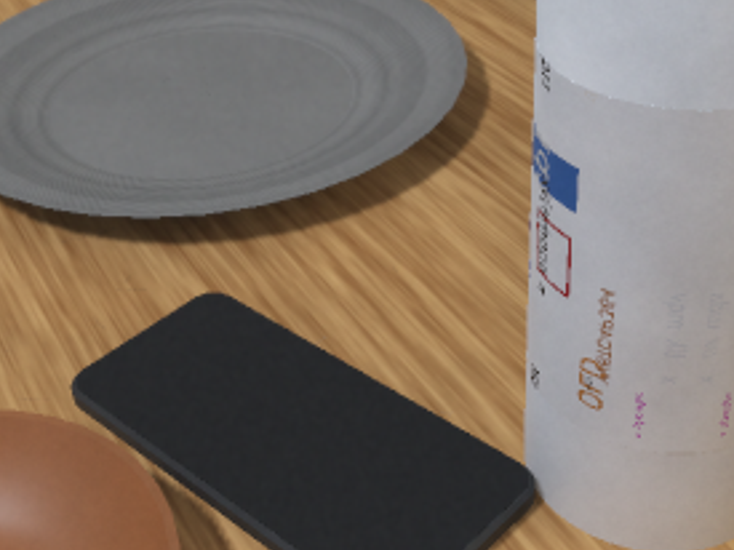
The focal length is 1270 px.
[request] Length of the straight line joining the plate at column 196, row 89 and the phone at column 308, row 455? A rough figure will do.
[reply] 0.27 metres.
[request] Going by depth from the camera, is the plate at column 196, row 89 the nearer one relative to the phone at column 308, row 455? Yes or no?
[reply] No.
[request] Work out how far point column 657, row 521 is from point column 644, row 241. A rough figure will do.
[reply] 0.10 metres.
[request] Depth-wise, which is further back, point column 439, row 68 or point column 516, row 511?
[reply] Point column 439, row 68.
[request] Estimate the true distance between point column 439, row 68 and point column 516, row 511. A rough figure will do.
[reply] 0.27 metres.
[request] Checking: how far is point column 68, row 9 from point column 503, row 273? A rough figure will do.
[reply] 0.32 metres.
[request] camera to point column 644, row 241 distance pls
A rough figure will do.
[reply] 0.33 metres.
